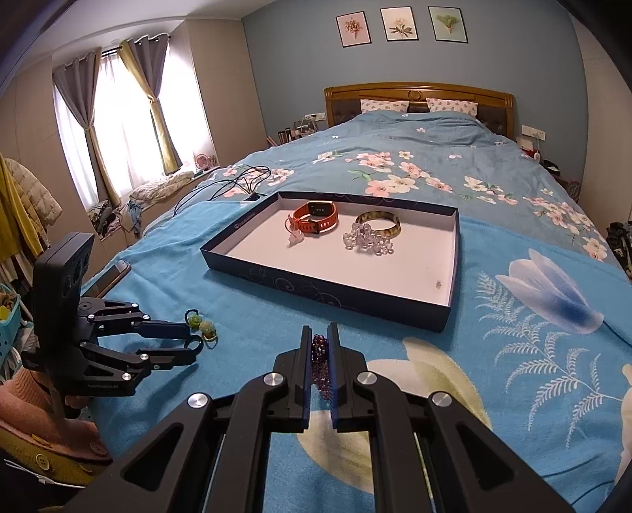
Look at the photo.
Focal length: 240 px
How much more depth does the point at (x=378, y=113) have than the point at (x=419, y=199), in millimetres?

1137 millimetres.

How much more depth does the point at (x=333, y=72) have than the point at (x=425, y=153), in millimetres?

948 millimetres.

How much more depth does the point at (x=494, y=115) have than the point at (x=478, y=283), in millimetres?

1053 millimetres.

please estimate depth for the point at (x=145, y=324)
(in millimetres)

192 millimetres.

What distance is there between the point at (x=425, y=153) and the point at (x=378, y=113), in millimetres?

1128 millimetres.

What's the distance between the point at (x=145, y=324) and the point at (x=478, y=283), in millimetres?

341 millimetres.

